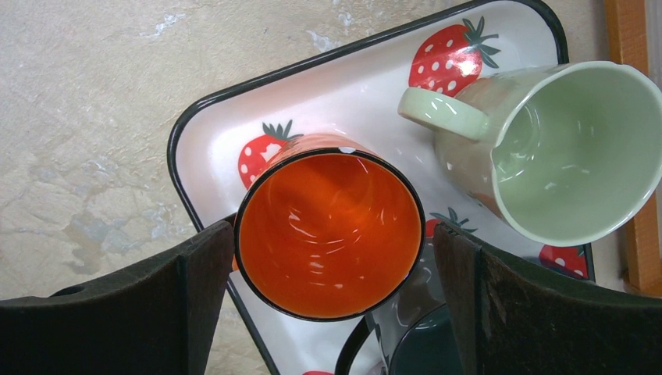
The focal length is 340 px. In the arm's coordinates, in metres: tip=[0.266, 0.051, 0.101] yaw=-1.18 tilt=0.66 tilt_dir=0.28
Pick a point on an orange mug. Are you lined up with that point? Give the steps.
Orange mug: pixel (329, 222)
Where the gripper would land if it went straight down: (325, 190)
Offset right in the image ≈ 0.003 m
Offset up in the image ≈ -0.020 m
Image right, in the arm's axes = (cos(yaw), sin(yaw)) = (cos(-1.18), sin(-1.18)) = (0.381, -0.925)
Image up, in the arm's axes = (-sin(yaw), cos(yaw)) = (0.925, 0.381)
Move = offset right * image right + offset up * image up = 0.003 * (0.381, -0.925) + (-0.020) * (0.925, 0.381) = (-0.017, -0.010) m
New position = tip + move = (0.266, 0.051) + (-0.017, -0.010) = (0.249, 0.041) m
Length of the move = sqrt((-0.017)^2 + (-0.010)^2) = 0.01972 m
Lined up (within 0.02 m)? 0.01972 < 0.02, so yes
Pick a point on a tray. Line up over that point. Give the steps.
Tray: pixel (334, 93)
Where the gripper would land if it went straight down: (325, 190)
Offset right in the image ≈ 0.008 m
Offset up in the image ≈ 0.062 m
Image right, in the arm's axes = (cos(yaw), sin(yaw)) = (cos(-1.18), sin(-1.18)) = (0.381, -0.925)
Image up, in the arm's axes = (-sin(yaw), cos(yaw)) = (0.925, 0.381)
Move = offset right * image right + offset up * image up = 0.008 * (0.381, -0.925) + 0.062 * (0.925, 0.381) = (0.060, 0.016) m
New position = tip + move = (0.266, 0.051) + (0.060, 0.016) = (0.326, 0.067) m
Length of the move = sqrt(0.060^2 + 0.016^2) = 0.062 m
Already lined up (within 0.02 m)? 0.062 >= 0.02, so no
